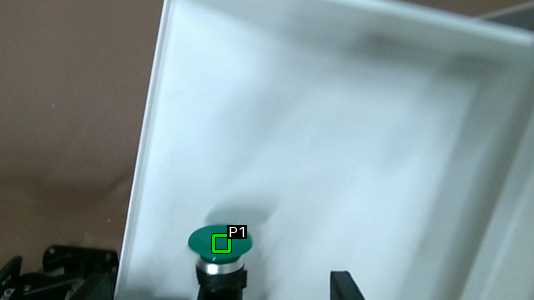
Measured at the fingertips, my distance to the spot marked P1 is 6.1 centimeters.
